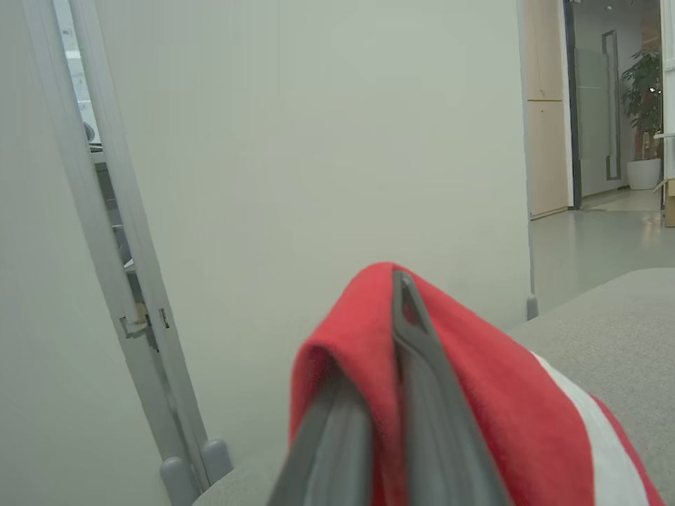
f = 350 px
1. delta depth the spot at pixel [507, 219] vs the spot at pixel [31, 377] (cm)? Use a full sentence.
The additional distance from the camera to the spot at pixel [507, 219], beyond the spot at pixel [31, 377], is 40 cm.
2. The spot at pixel [550, 259] and the spot at pixel [55, 388]: which of them is farther from the lens? Use a full sentence.
Checking the spot at pixel [550, 259] against the spot at pixel [55, 388], the farther from the camera turns out to be the spot at pixel [550, 259].
3. The spot at pixel [122, 210] and the spot at pixel [379, 81]: which one is nearer to the camera? Use a full sentence.
Looking at the spot at pixel [122, 210] and the spot at pixel [379, 81], what sits nearer the lens is the spot at pixel [122, 210].
